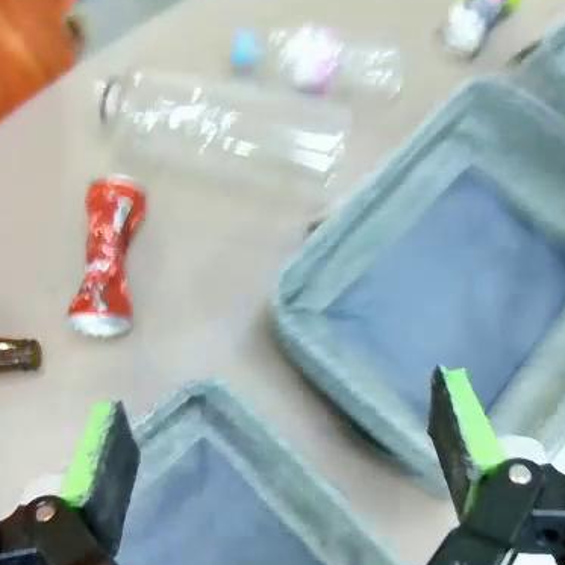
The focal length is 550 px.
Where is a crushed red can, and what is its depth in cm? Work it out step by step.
Pixel: (106, 256)
Opposite edges: (97, 337), (117, 177)
Span in the image = √((117 − 97)² + (337 − 177)²) = 161 px
Actual span ≈ 13.0 cm
Depth = focal length × actual span / span in the image = 550 × 13.0 / 161 = 44.4 cm
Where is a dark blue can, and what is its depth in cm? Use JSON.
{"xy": [483, 8], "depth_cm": 53.6}
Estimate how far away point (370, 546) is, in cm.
32.5
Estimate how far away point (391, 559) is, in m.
0.313
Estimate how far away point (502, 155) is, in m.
0.485
